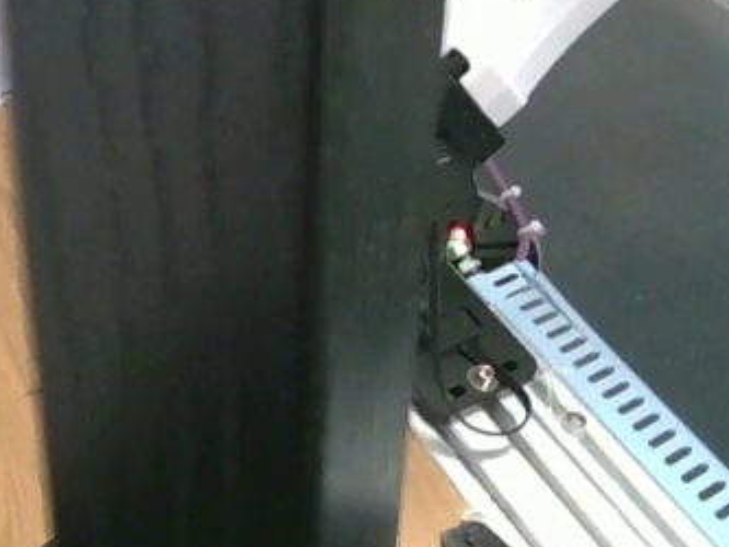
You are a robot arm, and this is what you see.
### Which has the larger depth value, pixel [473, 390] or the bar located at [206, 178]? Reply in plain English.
Farther: pixel [473, 390]

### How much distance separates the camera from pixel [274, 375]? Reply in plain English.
54 millimeters.

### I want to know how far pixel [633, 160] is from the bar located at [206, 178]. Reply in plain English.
About 600 millimeters apart.

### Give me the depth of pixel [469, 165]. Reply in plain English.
Pixel [469, 165] sits about 401 millimeters away.

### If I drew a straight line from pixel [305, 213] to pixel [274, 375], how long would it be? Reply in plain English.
That's roughly 11 millimeters.

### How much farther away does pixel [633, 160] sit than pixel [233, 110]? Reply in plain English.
My estimate is 565 millimeters.

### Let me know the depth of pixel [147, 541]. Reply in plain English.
It's 63 millimeters away.

